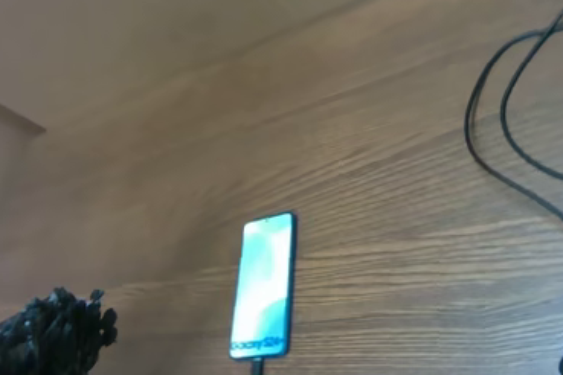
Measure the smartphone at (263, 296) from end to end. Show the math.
True size ≈ 16.0 cm
Edges: (257, 358), (272, 215)
Apparent size = √((272 - 257)² + (358 - 215)²) = 144 px
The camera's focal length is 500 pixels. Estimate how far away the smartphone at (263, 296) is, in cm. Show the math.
Depth = focal length · true size / apparent size = 500 · 16.0 / 144 = 55.6 cm
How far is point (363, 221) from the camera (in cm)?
53.7
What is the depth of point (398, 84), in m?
0.61
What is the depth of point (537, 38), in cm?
53.5
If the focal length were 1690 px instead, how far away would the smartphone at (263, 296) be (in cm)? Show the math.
Depth = focal length · true size / apparent size = 1690 · 16.0 / 144 = 187.8 cm
